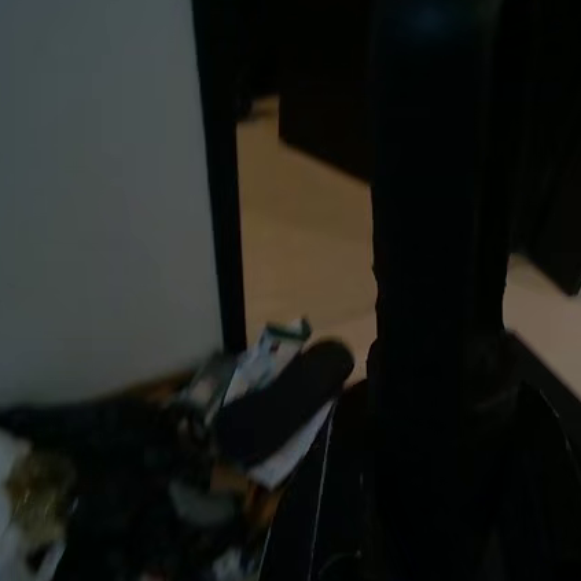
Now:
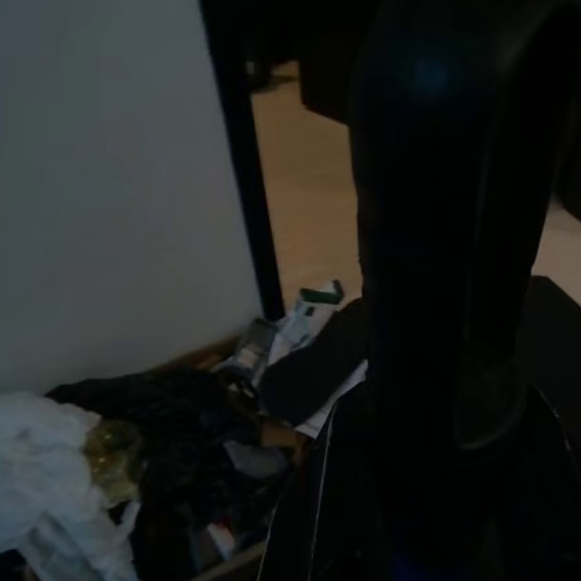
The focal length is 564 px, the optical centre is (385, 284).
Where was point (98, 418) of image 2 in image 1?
[28, 446]
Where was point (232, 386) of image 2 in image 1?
[183, 423]
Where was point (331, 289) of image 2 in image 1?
[298, 325]
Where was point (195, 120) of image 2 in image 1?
[175, 136]
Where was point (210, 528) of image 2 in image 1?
[143, 580]
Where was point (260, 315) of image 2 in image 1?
[220, 347]
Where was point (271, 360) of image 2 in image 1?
[227, 398]
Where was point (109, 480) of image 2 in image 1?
[32, 518]
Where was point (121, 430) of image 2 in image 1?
[53, 462]
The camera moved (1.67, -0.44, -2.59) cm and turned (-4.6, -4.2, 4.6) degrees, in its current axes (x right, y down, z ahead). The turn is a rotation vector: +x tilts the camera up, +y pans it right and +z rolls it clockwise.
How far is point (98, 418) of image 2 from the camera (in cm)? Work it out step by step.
Same point in image 1: (28, 446)
Lens distortion: small
With the camera's turn undone = (28, 446) rotated by (4.6, 4.2, -4.6) degrees = (101, 417)
Disparity in x = 101 - 98 = 3 px, too small to triangulate
Estimated depth ~ 63.1 cm
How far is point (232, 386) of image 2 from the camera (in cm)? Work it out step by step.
Same point in image 1: (183, 423)
Lens distortion: small
With the camera's turn undone = (183, 423) rotated by (4.6, 4.2, -4.6) degrees = (241, 387)
Disparity in x = 241 - 232 = 9 px, too small to triangulate
Estimated depth ~ 74.0 cm
